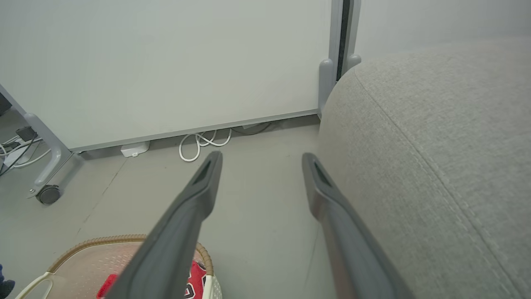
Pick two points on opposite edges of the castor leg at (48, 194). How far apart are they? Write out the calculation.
Actual span ≈ 6.7 cm
Edges: (41, 202), (57, 186)
Apparent span = √((57 - 41)² + (202 - 186)²) = 23 px
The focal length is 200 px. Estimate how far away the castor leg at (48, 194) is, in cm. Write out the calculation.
Depth = focal length · actual span / apparent span = 200 · 6.7 / 23 = 58.3 cm
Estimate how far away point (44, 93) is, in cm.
58.0
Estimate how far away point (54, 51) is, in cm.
50.8
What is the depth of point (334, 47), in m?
0.558
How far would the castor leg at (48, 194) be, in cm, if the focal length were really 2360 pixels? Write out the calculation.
Depth = focal length · actual span / apparent span = 2360 · 6.7 / 23 = 687.5 cm
